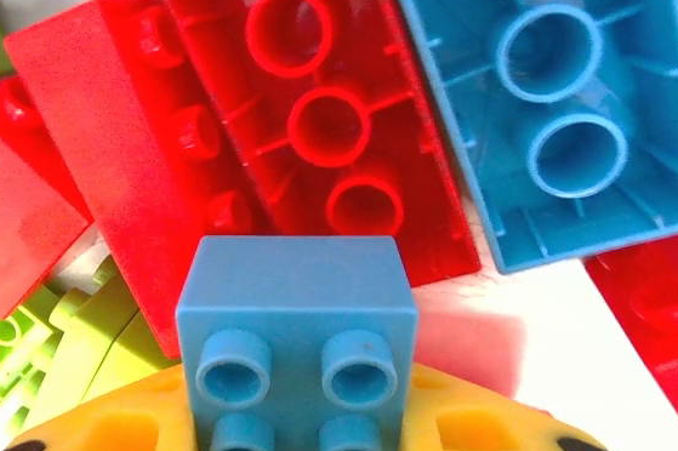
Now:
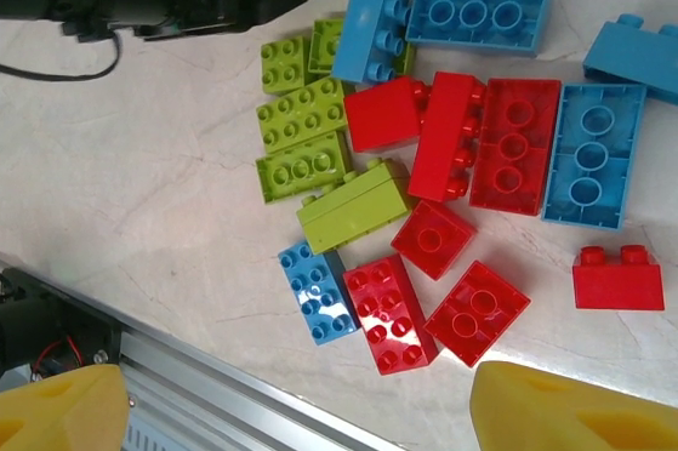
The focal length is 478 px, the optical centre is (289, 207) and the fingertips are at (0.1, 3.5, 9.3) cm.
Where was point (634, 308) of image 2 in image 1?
out of view
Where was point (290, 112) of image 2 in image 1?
out of view
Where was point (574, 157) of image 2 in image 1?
[500, 74]
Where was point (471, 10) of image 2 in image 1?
out of view
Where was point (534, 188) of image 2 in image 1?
[440, 205]
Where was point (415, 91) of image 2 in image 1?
[12, 113]
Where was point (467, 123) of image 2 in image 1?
[183, 126]
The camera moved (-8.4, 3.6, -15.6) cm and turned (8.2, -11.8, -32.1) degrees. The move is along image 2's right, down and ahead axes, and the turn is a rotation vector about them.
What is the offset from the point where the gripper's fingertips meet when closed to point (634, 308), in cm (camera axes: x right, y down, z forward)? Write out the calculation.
Match in image 1: out of view, so can't triangulate
Estimated depth ≈ 19.9 cm
Right of the camera ≈ 14.6 cm
Down from the camera ≈ 4.3 cm
From the fingertips = (right, down, depth) - fingertips = (14.6, 4.3, 19.9) - (0.1, 3.5, 9.3) = (14.5, 0.8, 10.6) cm
Would closing now pinch that exact spot? no
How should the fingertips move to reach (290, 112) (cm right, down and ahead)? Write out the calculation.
Match in image 1: out of view, so can't triangulate
Estimated depth ≈ 29.9 cm
Right of the camera = (x - centre x) * depth / focal length = (290 - 289) * 29.9 / 478 = 0.1 cm
Down from the camera = (y - centre y) * depth / focal length = (112 - 207) * 29.9 / 478 = -5.9 cm
From the fingertips = (right, down, depth) - fingertips = (0.1, -5.9, 29.9) - (0.1, 3.5, 9.3) = (0.0, -9.4, 20.6) cm
Would closing now pinch that exact spot? no
